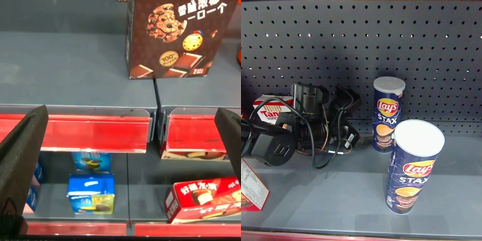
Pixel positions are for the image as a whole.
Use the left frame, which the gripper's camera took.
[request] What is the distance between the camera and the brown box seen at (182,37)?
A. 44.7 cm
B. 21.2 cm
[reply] B
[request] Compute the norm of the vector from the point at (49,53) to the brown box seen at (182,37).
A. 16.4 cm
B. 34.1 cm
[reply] A
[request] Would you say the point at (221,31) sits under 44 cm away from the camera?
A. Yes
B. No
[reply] A
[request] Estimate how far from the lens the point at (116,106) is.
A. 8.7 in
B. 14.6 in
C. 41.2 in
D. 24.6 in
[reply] A
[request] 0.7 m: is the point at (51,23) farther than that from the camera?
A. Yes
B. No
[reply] B
